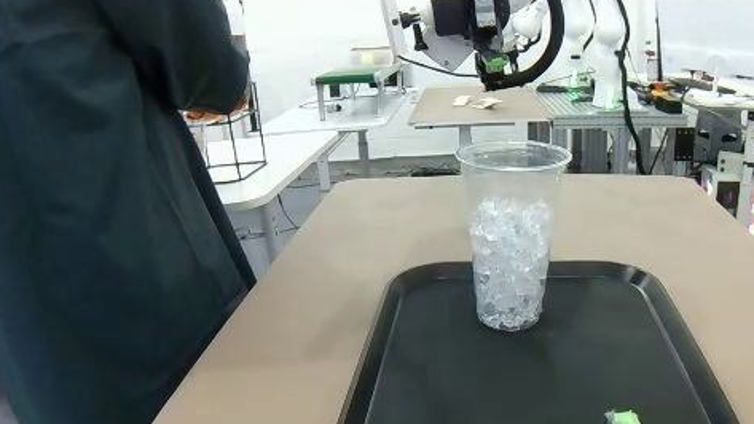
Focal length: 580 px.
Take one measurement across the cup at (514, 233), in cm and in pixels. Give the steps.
Actual size: about 15.9 cm
Endpoints: (514, 142), (514, 330)
Apparent size = 330 - 142 = 188 px
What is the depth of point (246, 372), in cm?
45.9
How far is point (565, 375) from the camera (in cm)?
42.8
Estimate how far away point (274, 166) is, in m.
1.085
